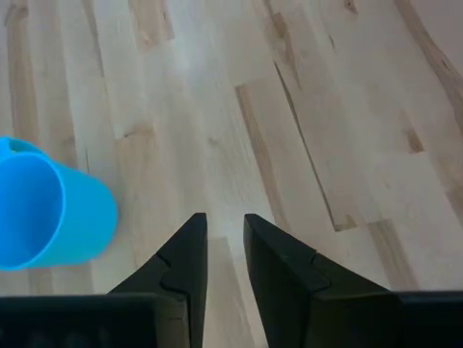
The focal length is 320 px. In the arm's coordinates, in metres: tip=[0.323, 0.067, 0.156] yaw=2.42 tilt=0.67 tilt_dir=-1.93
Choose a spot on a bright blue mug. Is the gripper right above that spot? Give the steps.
Bright blue mug: at (42, 214)
Spot straight below the gripper: (270, 245)
Error right in the image ≈ -0.205 m
Error up in the image ≈ 0.029 m
Image right, in the arm's axes = (cos(yaw), sin(yaw)) = (cos(2.42), sin(2.42)) = (-0.751, 0.661)
Image up, in the arm's axes = (-sin(yaw), cos(yaw)) = (-0.661, -0.751)
Move = error right × image right + error up × image up = -0.205 × (-0.751, 0.661) + 0.029 × (-0.661, -0.751) = (0.135, -0.157) m
Target = tip + move = (0.323, 0.067) + (0.135, -0.157) = (0.458, -0.090) m
Length of the move = √(0.135² + (-0.157)²) = 0.207 m
Lined up (within 0.02 m)? 0.207 ≥ 0.02, so no
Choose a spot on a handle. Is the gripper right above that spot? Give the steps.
Handle: at (8, 145)
Spot straight below the gripper: (270, 245)
Error right in the image ≈ -0.201 m
Error up in the image ≈ 0.079 m
Image right, in the arm's axes = (cos(yaw), sin(yaw)) = (cos(2.42), sin(2.42)) = (-0.751, 0.661)
Image up, in the arm's axes = (-sin(yaw), cos(yaw)) = (-0.661, -0.751)
Move = error right × image right + error up × image up = -0.201 × (-0.751, 0.661) + 0.079 × (-0.661, -0.751) = (0.099, -0.192) m
Target = tip + move = (0.323, 0.067) + (0.099, -0.192) = (0.422, -0.125) m
Length of the move = √(0.099² + (-0.192)²) = 0.216 m
Lined up (within 0.02 m)? 0.216 ≥ 0.02, so no
